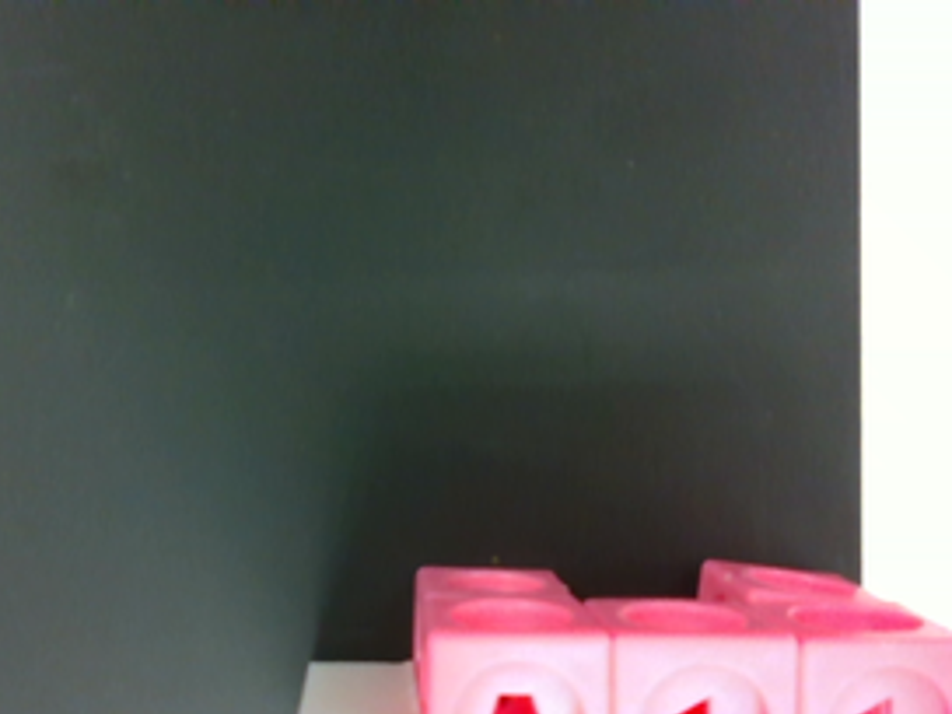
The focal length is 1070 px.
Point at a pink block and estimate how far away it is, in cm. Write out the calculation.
Location: (705, 677)
Edges: (614, 708), (792, 708)
Span in the image = 792 - 614 = 178 px
Real span ≈ 1.9 cm
Depth = focal length · real span / span in the image = 1070 · 1.9 / 178 = 11.4 cm
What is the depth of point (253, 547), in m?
0.152
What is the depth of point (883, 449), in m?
0.155
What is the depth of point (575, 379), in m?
0.153
